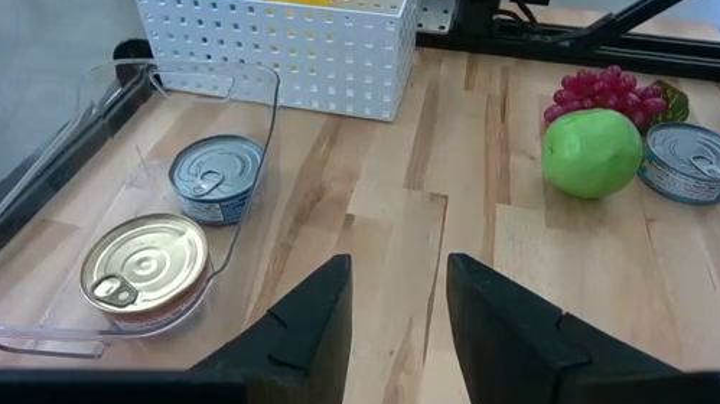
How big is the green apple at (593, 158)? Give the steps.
Real span ~ 7.6 cm
Opposite edges: (593, 110), (593, 198)
Span in pixels = 198 - 110 = 88 px
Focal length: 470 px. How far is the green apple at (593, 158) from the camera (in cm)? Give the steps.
Depth = focal length * real span / span in pixels = 470 * 7.6 / 88 = 40.6 cm
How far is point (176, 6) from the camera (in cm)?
47.9
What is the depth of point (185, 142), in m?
0.491
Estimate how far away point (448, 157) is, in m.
0.476
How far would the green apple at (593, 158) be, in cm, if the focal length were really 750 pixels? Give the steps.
Depth = focal length * real span / span in pixels = 750 * 7.6 / 88 = 64.8 cm
